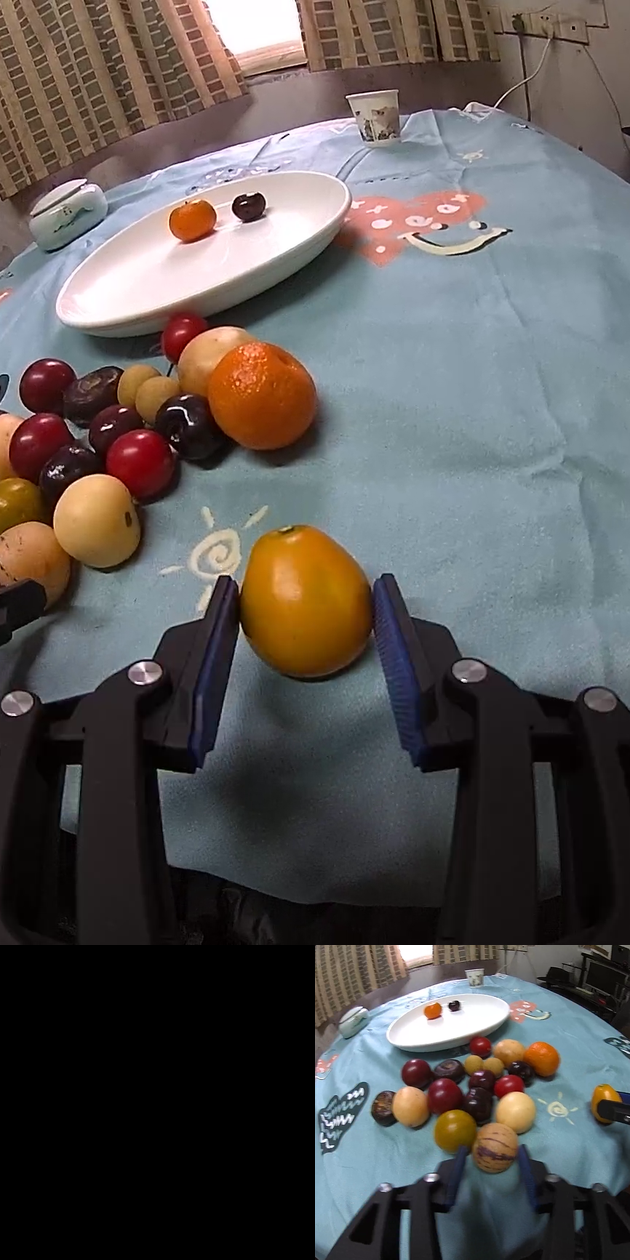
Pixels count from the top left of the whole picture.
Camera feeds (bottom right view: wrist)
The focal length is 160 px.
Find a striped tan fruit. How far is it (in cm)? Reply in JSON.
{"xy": [494, 1147], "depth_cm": 11.3}
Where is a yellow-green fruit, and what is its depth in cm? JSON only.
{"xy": [455, 1130], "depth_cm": 12.9}
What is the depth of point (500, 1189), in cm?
12.3
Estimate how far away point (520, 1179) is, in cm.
12.7
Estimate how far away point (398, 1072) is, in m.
0.22
